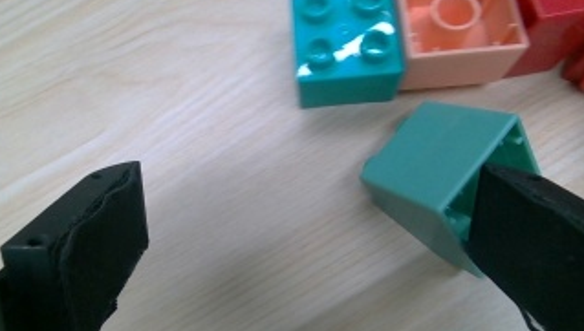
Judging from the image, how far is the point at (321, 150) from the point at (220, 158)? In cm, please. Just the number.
3
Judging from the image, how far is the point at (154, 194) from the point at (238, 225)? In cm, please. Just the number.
3
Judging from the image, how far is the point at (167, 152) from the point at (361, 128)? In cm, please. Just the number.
7
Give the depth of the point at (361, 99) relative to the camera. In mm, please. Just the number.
132
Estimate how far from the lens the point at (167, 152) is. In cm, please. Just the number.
14
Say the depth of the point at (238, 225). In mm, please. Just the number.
127
